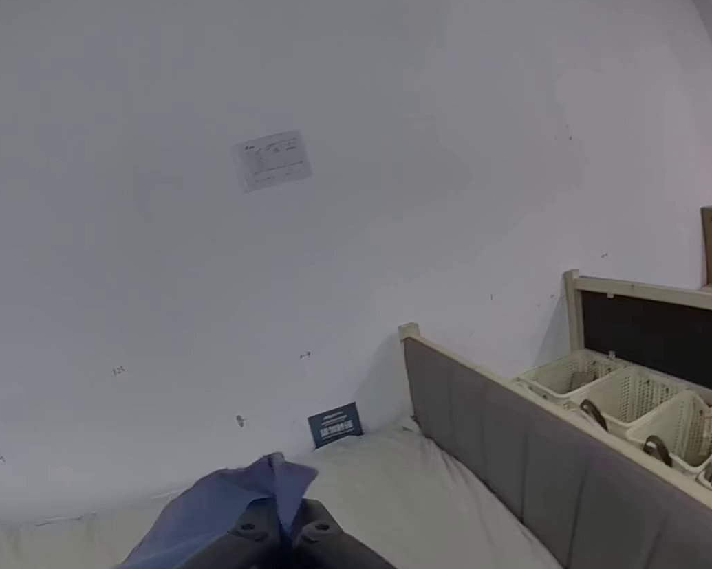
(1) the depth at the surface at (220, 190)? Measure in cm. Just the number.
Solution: 116.3
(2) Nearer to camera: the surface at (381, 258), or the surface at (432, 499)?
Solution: surface at (432, 499)
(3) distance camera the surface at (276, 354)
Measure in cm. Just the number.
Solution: 123.9
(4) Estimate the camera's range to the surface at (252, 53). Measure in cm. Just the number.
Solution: 116.8
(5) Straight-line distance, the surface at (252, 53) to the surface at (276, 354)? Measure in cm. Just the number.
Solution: 103.4
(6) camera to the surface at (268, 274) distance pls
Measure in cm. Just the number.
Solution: 122.1
